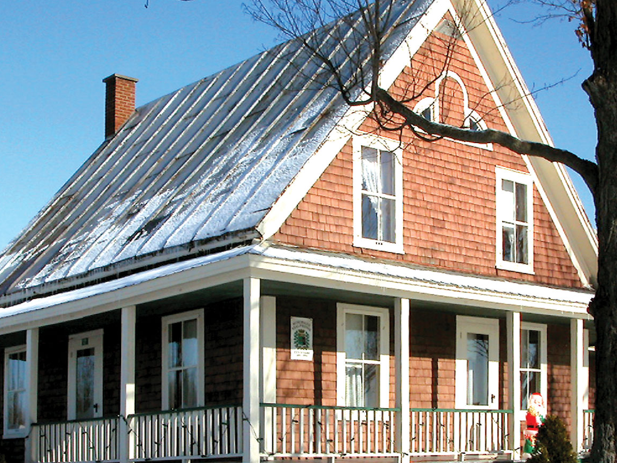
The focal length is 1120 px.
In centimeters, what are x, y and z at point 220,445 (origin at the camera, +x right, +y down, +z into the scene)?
(-113, 274, 1434)

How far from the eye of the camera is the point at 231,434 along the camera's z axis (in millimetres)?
14141

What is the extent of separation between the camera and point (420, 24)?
686 inches

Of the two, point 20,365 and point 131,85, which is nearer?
point 20,365

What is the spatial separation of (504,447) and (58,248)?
885 centimetres

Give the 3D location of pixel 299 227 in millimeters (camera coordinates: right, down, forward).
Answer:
(-131, -60, 15736)

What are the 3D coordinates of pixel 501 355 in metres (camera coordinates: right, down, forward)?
(3.33, 2.14, 19.31)

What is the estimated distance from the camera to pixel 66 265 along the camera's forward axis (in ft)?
63.5

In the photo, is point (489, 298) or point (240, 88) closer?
point (489, 298)

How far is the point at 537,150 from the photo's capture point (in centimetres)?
999

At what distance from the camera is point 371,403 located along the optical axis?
676 inches

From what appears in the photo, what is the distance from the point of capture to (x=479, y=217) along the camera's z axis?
18.6m

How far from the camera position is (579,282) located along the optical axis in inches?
790

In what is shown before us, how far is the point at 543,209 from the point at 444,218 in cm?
258

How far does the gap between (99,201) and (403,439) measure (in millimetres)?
9028

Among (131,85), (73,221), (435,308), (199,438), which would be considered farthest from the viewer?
(131,85)

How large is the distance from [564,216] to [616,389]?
1082cm

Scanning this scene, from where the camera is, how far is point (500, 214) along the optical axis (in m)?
19.0

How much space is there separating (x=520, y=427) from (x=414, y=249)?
324cm

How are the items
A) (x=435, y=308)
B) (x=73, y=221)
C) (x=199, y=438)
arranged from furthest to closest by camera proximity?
(x=73, y=221) > (x=435, y=308) > (x=199, y=438)

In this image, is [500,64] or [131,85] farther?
[131,85]

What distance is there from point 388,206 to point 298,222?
2091 millimetres

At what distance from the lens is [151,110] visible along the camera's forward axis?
2507cm
